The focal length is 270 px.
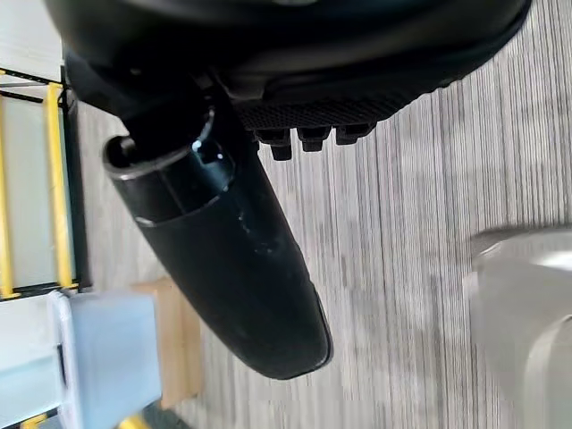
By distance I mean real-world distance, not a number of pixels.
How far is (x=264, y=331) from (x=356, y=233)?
2.075 feet

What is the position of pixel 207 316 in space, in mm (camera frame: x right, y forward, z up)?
(-20, 70, -24)

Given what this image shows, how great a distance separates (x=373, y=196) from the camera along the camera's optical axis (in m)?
0.645

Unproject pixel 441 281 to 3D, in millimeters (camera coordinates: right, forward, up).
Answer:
(324, 557, -119)

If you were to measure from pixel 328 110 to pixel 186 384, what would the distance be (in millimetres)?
1403

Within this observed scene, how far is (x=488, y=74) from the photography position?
1.642 feet

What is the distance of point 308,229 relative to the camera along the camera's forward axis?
2.508ft

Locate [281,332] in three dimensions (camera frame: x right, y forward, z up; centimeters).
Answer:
(0.0, 7.3, -2.9)

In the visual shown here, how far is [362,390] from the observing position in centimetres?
67.4

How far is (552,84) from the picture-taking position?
44.5 centimetres

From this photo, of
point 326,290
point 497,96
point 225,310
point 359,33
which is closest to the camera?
point 359,33

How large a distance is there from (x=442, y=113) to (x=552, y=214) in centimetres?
26.4

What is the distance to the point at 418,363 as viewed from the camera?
588 millimetres

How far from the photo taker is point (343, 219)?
69.6 cm

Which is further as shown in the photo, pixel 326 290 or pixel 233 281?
pixel 326 290

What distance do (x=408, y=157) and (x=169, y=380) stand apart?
122.4cm

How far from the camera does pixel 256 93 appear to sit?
6.1cm

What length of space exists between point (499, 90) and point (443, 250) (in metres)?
0.312

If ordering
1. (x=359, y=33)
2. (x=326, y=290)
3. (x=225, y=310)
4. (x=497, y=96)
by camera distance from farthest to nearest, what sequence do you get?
(x=326, y=290) > (x=497, y=96) > (x=225, y=310) > (x=359, y=33)

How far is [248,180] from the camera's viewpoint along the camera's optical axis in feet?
0.197

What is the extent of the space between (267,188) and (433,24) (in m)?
0.043

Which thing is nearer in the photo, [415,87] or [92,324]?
[415,87]

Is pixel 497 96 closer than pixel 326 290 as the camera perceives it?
Yes
